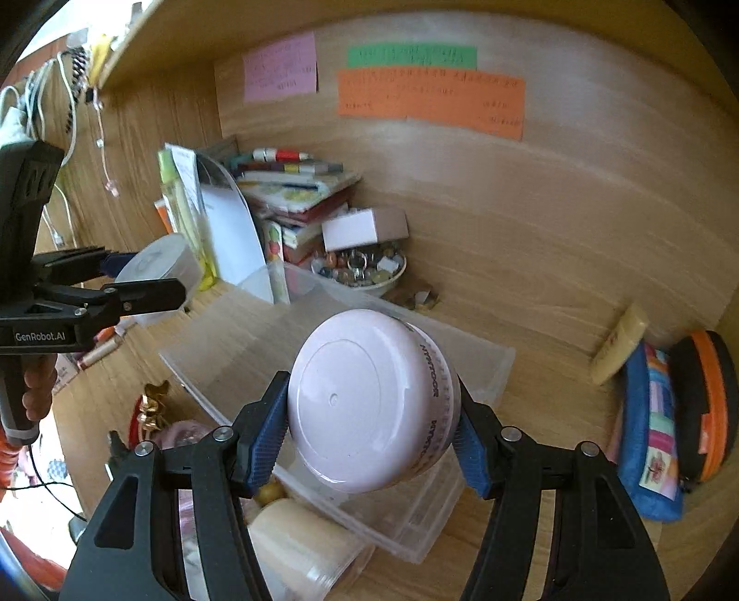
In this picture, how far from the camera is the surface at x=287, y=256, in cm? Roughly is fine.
31 cm
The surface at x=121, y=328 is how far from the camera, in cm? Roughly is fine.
31 cm
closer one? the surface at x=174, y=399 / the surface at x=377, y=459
the surface at x=377, y=459
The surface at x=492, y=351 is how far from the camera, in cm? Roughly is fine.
20 cm
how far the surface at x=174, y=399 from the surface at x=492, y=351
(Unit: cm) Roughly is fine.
31 cm
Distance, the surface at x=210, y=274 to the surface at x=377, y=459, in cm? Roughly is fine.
41 cm
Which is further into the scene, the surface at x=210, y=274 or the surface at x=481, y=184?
the surface at x=210, y=274
